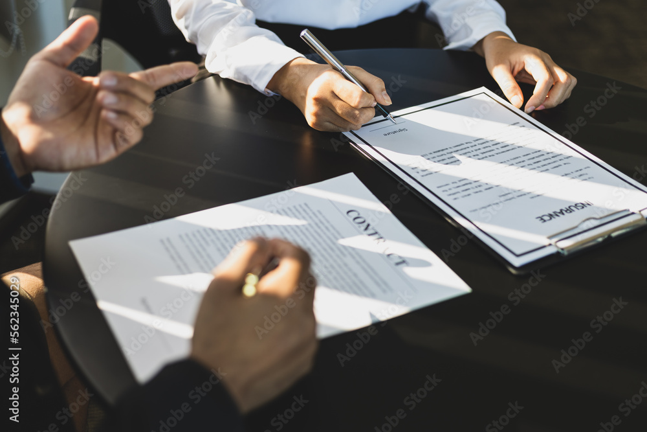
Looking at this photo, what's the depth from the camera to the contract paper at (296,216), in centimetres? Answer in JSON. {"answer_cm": 69}
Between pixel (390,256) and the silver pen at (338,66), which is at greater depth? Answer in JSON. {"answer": "silver pen at (338,66)"}
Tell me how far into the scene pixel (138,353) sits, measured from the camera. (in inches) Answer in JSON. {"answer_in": 23}
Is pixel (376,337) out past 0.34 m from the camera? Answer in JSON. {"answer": true}
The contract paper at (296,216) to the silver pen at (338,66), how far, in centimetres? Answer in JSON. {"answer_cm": 20}
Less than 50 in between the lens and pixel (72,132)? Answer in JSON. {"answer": true}
